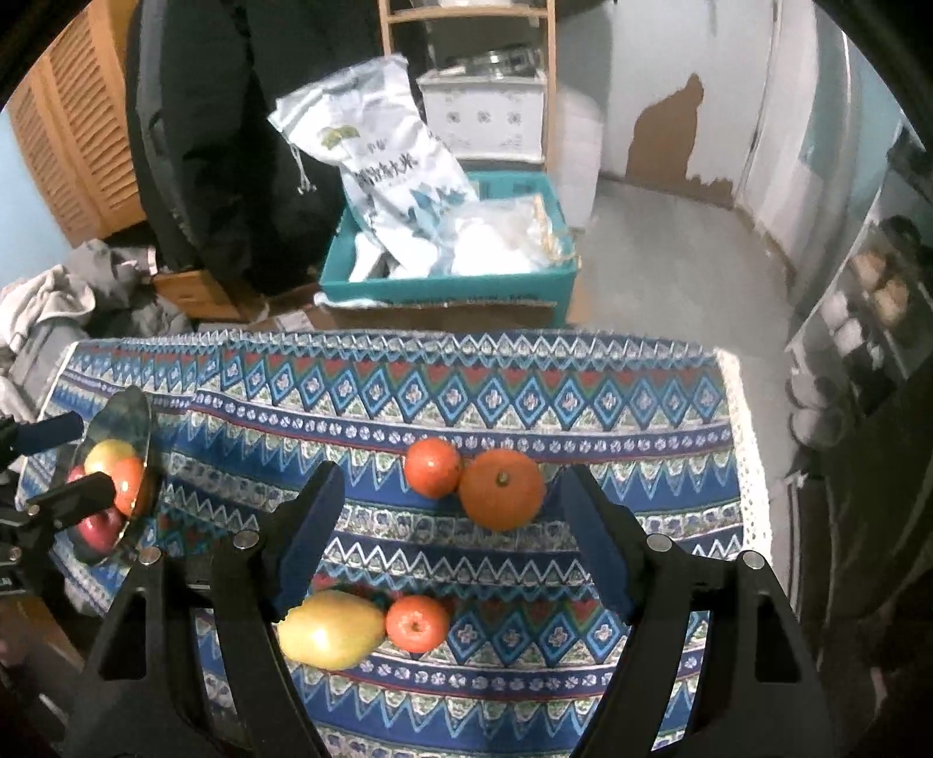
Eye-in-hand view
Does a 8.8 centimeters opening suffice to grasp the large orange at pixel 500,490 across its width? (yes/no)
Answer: yes
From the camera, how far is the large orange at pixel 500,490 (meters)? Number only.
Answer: 0.240
